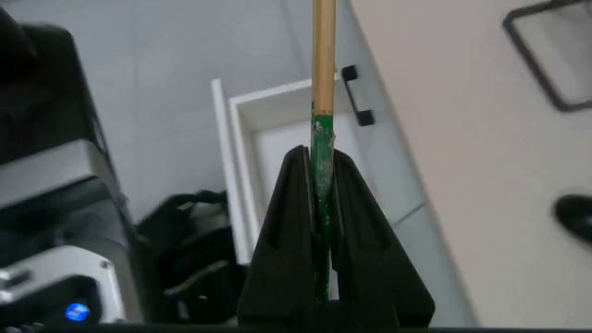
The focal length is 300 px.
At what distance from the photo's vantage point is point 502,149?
0.30 m

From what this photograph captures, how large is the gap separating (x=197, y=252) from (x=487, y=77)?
30.96 inches

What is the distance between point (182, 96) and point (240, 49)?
1.082 feet

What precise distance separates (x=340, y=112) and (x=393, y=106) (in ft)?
1.34

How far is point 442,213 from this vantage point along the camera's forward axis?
278mm

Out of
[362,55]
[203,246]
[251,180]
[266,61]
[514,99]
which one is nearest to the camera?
[514,99]

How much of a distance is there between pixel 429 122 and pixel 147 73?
1.42 meters

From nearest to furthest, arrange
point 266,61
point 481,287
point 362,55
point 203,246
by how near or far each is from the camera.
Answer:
point 481,287
point 362,55
point 203,246
point 266,61

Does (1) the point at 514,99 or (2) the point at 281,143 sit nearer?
(1) the point at 514,99

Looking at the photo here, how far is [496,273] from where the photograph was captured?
259 millimetres

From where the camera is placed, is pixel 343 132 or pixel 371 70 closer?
pixel 371 70

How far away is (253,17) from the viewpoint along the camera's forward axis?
141.2cm

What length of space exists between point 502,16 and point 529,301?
315mm

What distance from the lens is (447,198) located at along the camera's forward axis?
0.28 m

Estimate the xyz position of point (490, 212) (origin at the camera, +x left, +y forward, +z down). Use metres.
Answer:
(-0.180, 0.277, 0.041)

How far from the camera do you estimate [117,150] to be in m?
1.29

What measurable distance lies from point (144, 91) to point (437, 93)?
1366 mm

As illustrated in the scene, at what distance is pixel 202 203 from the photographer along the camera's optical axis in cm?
89.3

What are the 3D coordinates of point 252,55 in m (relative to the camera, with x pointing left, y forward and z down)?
(0.185, 1.334, -0.493)

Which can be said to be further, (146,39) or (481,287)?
(146,39)

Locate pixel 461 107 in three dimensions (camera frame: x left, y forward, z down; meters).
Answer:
(-0.173, 0.315, -0.063)

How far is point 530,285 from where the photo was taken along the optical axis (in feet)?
0.84

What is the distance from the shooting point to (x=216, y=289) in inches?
33.64
